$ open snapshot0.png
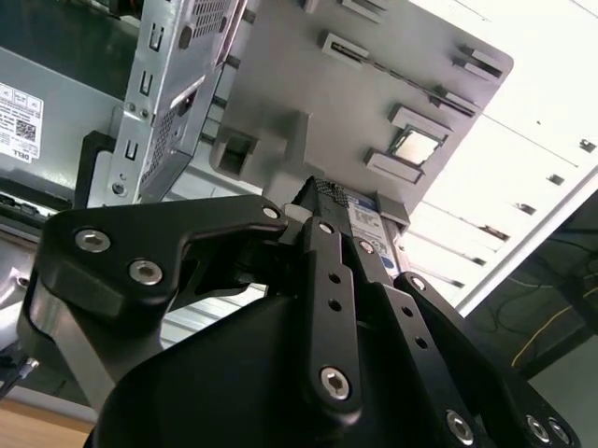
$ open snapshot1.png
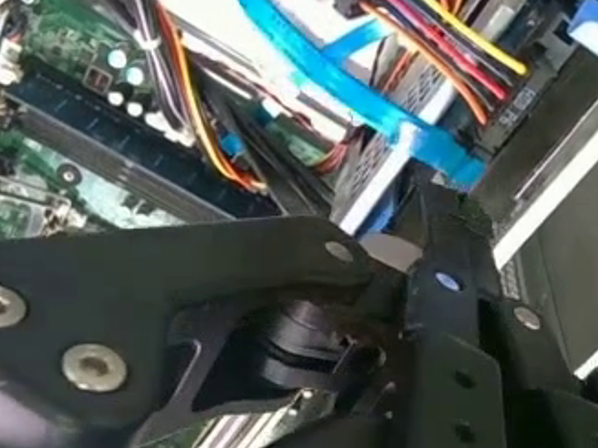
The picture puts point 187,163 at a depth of 34.0 cm.
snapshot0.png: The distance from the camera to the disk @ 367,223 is 33.2 cm.
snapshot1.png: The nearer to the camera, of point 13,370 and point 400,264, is point 13,370.
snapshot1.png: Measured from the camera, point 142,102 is 33.6 cm away.
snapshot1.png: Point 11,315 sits 7.5 cm from the camera.
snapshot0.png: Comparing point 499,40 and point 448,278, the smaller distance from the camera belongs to point 499,40.
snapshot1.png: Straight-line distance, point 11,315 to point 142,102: 27.1 cm.
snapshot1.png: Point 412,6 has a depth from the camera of 17.2 cm.
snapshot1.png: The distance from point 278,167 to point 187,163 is 7.0 cm.
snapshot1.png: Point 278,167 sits 28.4 cm from the camera.
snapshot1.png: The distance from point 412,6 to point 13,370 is 13.3 cm.
